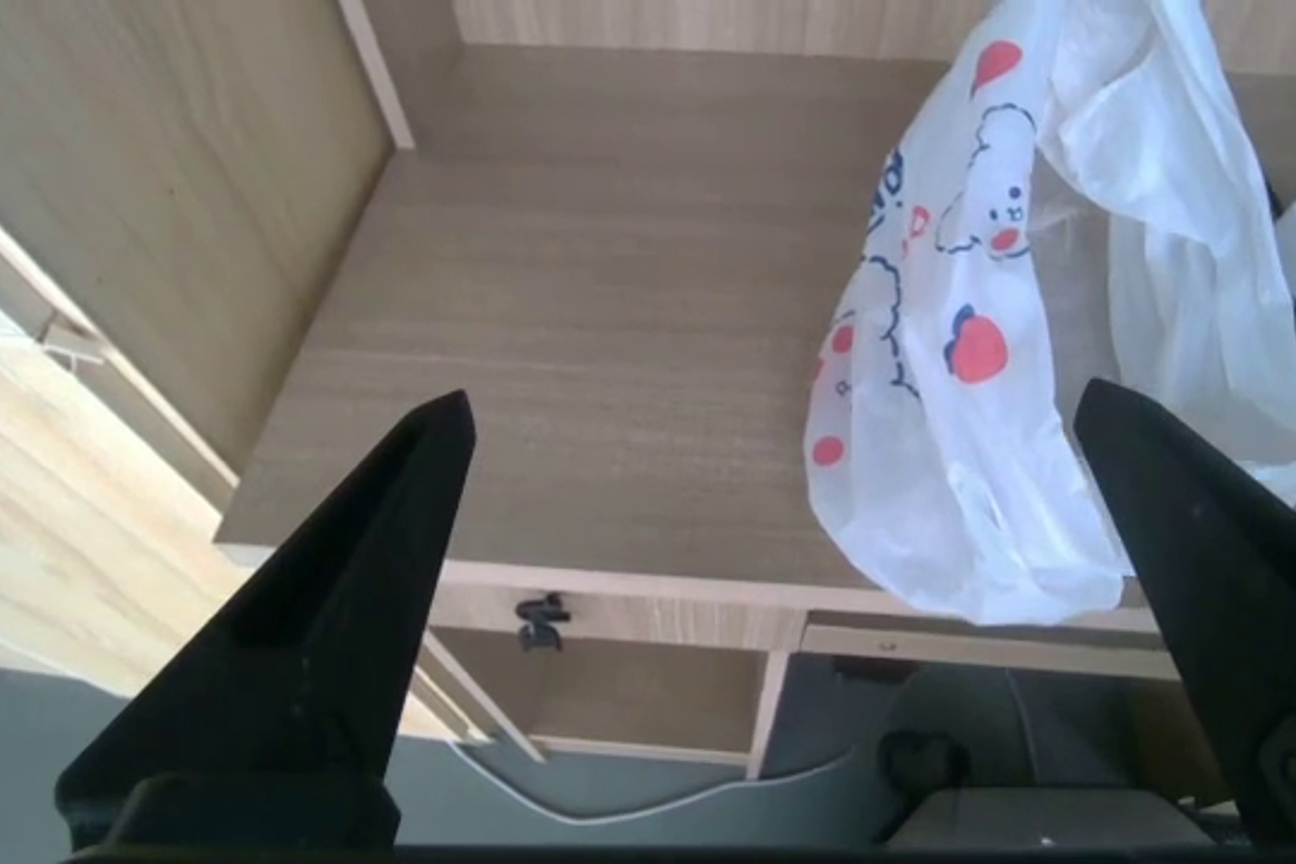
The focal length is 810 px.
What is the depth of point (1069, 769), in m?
1.032
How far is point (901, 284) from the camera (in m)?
0.387
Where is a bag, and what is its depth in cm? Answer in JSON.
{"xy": [956, 505], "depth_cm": 33.9}
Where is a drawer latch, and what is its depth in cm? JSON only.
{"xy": [541, 613], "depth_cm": 45.5}
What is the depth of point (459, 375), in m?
0.482
